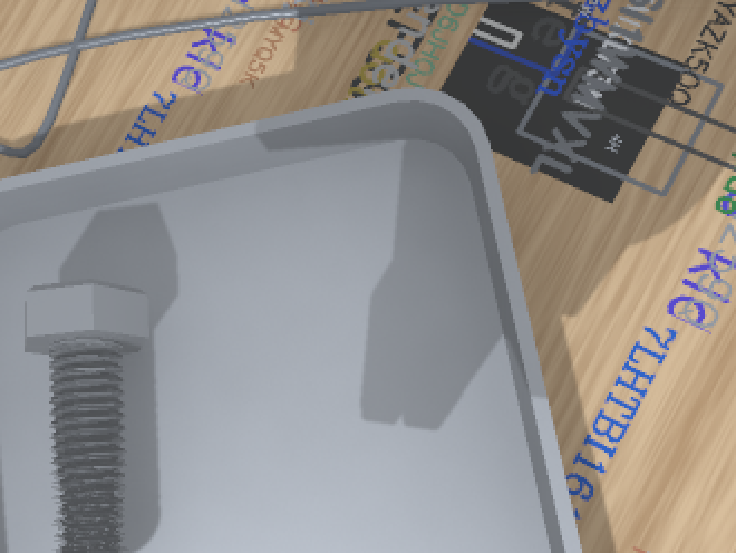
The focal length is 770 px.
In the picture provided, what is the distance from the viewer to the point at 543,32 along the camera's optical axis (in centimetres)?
23.9

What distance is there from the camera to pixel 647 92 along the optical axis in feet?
0.759

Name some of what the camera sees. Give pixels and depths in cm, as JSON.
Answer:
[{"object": "bolt", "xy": [88, 415], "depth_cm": 19.1}, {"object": "tray", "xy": [250, 456], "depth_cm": 20.7}]

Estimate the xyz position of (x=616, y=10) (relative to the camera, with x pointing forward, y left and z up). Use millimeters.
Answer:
(239, -71, 76)

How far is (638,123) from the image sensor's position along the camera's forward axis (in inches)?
9.01

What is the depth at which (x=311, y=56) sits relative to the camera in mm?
243

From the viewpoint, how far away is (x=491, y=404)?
0.207m

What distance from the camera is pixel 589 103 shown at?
0.760 feet

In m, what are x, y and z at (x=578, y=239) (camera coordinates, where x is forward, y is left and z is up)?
(0.221, -0.058, 0.009)

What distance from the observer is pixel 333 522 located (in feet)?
0.658

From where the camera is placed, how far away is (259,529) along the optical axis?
201 millimetres
